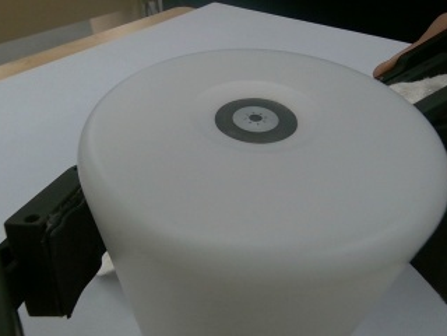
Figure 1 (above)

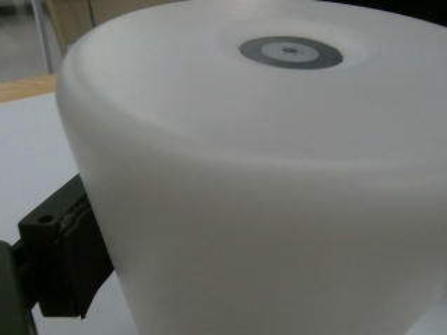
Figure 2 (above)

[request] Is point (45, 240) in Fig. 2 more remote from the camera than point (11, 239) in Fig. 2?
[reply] no
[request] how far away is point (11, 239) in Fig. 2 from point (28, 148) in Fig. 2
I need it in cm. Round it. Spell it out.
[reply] nine centimetres
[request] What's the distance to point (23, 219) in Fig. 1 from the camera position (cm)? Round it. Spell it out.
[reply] seven centimetres
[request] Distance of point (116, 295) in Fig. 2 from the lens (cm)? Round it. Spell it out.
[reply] fifteen centimetres
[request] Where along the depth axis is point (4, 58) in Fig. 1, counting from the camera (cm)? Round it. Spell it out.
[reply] one hundred fifty centimetres
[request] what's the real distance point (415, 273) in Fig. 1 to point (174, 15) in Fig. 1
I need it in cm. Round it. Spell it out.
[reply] fifty-six centimetres
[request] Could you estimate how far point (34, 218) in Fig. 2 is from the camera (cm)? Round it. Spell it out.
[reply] seven centimetres
